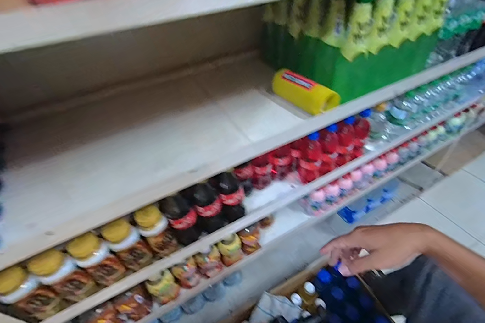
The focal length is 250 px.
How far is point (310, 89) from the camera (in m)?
0.526
